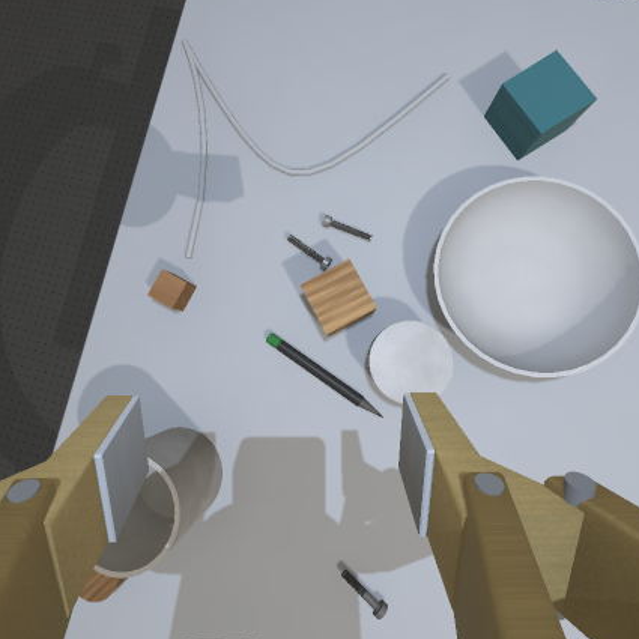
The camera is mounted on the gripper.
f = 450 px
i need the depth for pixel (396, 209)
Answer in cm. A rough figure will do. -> about 35cm
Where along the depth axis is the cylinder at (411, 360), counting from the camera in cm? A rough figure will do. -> about 31cm
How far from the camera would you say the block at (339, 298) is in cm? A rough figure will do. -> about 31cm
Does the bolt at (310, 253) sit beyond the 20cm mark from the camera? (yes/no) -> yes
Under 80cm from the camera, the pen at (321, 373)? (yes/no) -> yes
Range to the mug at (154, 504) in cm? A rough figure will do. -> about 35cm
